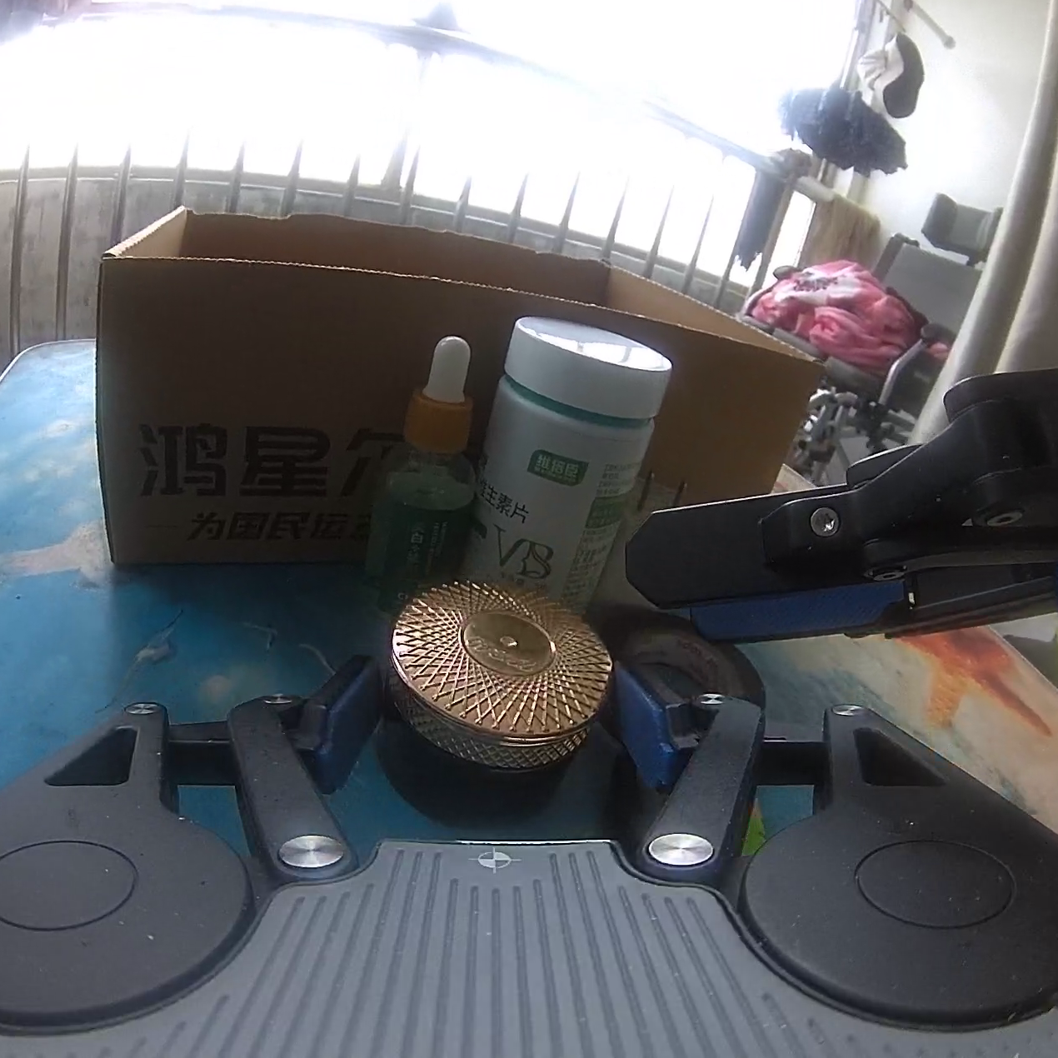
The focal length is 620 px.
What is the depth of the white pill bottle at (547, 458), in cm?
19.3
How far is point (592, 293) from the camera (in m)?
0.412
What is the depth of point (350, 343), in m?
0.173
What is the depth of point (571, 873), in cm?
6.1
